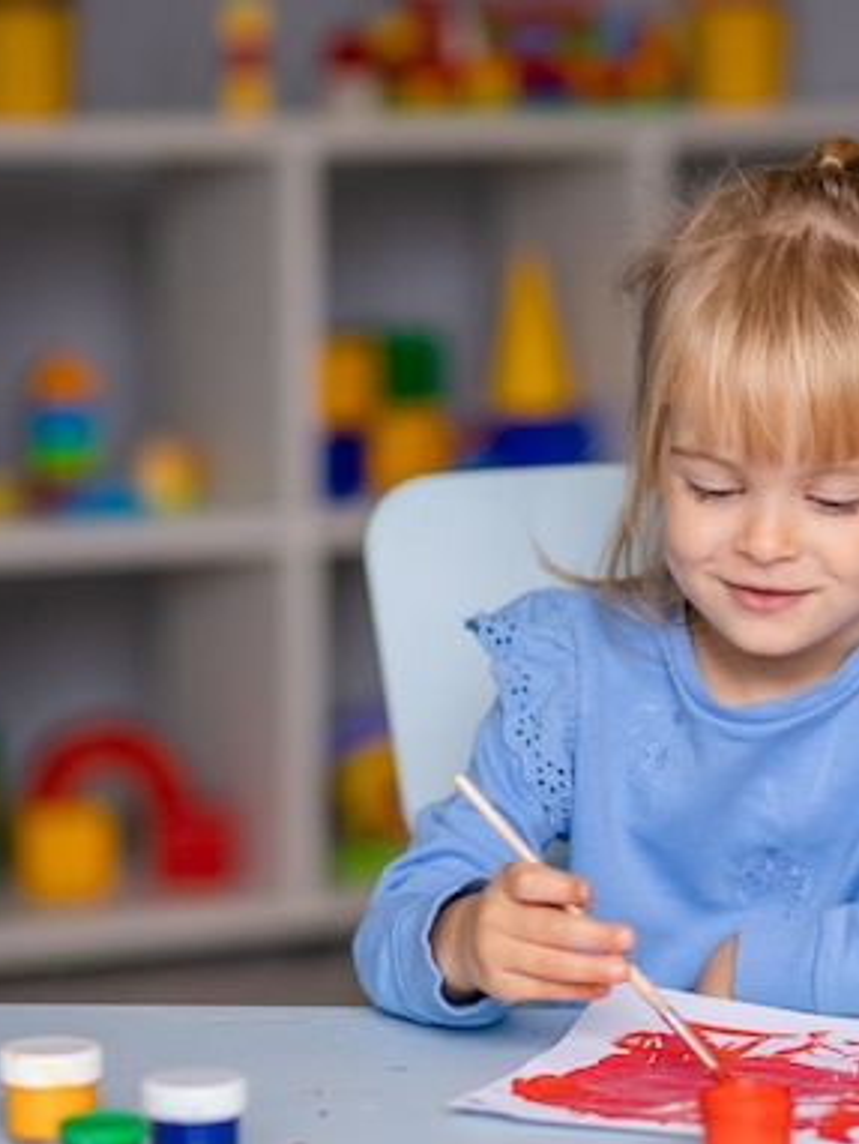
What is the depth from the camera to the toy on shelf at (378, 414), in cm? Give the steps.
Opposite edges: (346, 329), (346, 501)
Real size across the line of sight ~ 19.9 cm
Size in the image = 501 - 329 = 172 px
Focal length ~ 2890 px
Depth = focal length * real size / size in the image = 2890 * 19.9 / 172 = 334.4 cm
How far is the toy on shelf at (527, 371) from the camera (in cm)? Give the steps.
Opposite edges: (536, 249), (501, 468)
Real size across the line of sight ~ 25.5 cm
Size in the image = sqrt((536 - 501)**2 + (468 - 249)**2) = 222 px
Depth = focal length * real size / size in the image = 2890 * 25.5 / 222 = 332.0 cm
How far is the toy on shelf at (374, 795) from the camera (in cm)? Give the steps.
Opposite edges: (358, 706), (367, 885)
Real size across the line of sight ~ 21.1 cm
Size in the image = sqrt((367 - 358)**2 + (885 - 706)**2) = 179 px
Depth = focal length * real size / size in the image = 2890 * 21.1 / 179 = 340.7 cm
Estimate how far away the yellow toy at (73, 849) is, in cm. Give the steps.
Opposite edges: (63, 795), (63, 905)
Real size across the line of sight ~ 12.3 cm
Size in the image = 905 - 795 = 110 px
Depth = focal length * real size / size in the image = 2890 * 12.3 / 110 = 323.2 cm
